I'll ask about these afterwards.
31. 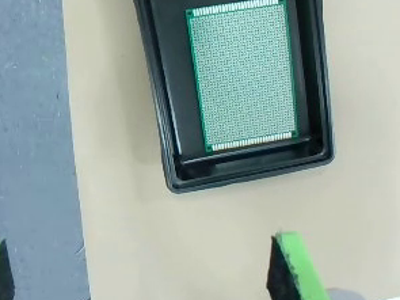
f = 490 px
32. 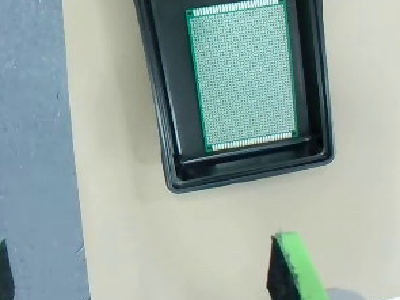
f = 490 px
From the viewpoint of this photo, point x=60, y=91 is 50.4in away.
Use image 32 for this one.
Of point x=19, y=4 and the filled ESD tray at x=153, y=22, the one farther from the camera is point x=19, y=4.
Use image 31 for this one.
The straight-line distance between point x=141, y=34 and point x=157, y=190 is 5.8in.
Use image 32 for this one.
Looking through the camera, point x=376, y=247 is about 18.6in away.
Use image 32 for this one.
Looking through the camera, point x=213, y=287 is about 18.5in away.
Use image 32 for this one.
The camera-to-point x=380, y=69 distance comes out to 15.8in.
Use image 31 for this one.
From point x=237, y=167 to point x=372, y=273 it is 8.3in.
